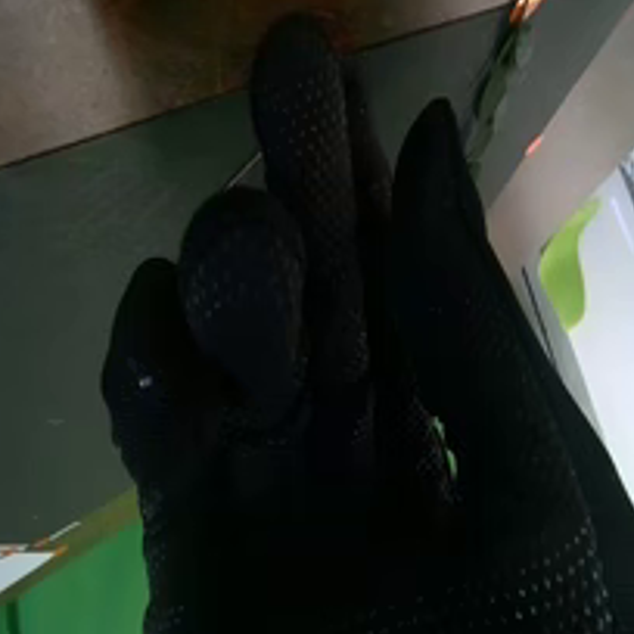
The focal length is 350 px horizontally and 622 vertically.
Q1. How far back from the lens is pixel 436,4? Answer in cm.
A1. 13.4

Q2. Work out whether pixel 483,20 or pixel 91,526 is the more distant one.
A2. pixel 91,526

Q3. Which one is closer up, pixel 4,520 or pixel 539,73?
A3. pixel 539,73

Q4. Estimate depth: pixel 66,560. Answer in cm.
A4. 43.7

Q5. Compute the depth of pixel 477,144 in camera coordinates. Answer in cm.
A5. 20.7

